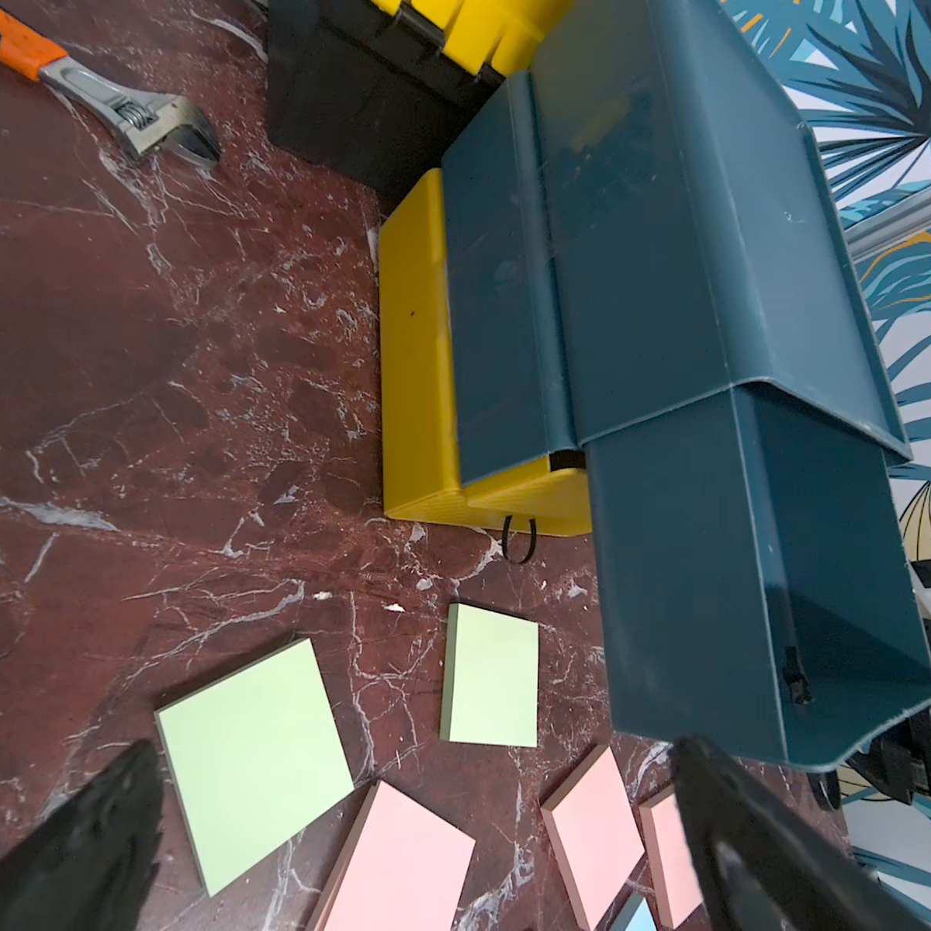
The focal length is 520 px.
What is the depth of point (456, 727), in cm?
32.3
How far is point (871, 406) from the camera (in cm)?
25.9
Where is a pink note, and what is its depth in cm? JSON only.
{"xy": [587, 812], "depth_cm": 36.9}
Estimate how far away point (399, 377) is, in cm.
33.4
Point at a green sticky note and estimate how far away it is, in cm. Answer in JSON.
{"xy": [257, 758], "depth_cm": 25.1}
